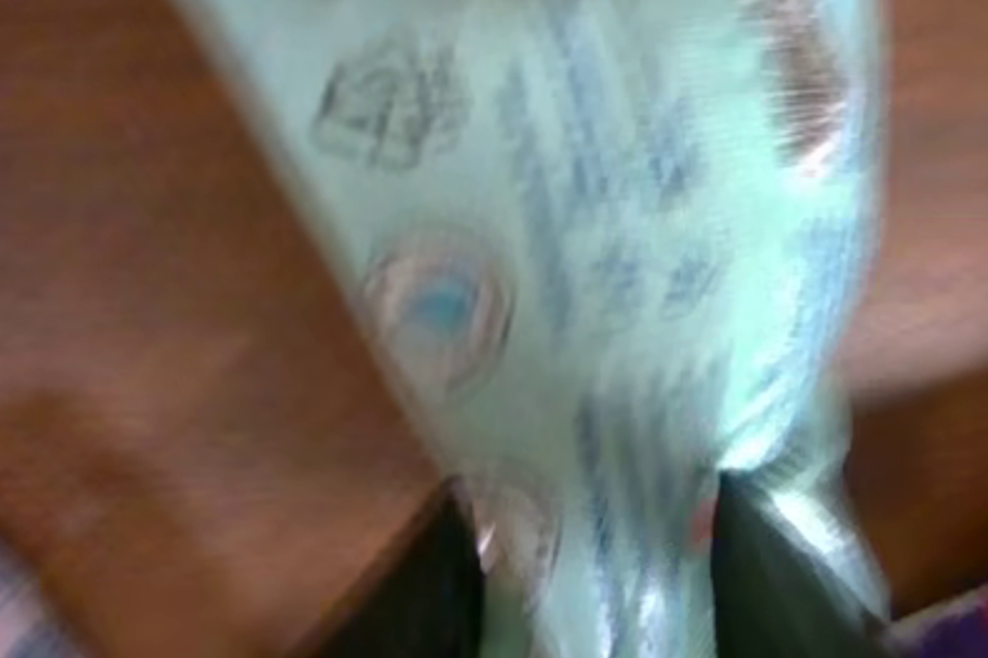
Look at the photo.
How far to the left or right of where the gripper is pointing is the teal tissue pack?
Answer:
0.2 inches to the left
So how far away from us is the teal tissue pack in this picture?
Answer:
~3.6 inches
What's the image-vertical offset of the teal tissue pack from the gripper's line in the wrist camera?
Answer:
2.0 inches up
